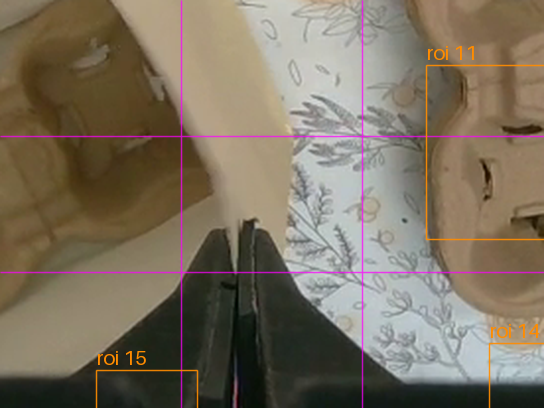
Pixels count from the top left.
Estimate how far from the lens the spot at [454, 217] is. About 33.7 cm.
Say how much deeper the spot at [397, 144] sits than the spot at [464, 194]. About 5.9 cm.
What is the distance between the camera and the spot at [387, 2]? About 36.9 cm.
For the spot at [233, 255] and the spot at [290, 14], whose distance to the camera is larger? The spot at [290, 14].
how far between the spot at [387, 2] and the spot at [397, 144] About 7.2 cm.
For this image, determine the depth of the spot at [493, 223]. About 38.0 cm.
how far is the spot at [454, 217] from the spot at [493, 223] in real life About 5.1 cm.
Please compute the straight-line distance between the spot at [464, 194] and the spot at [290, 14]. About 11.9 cm.
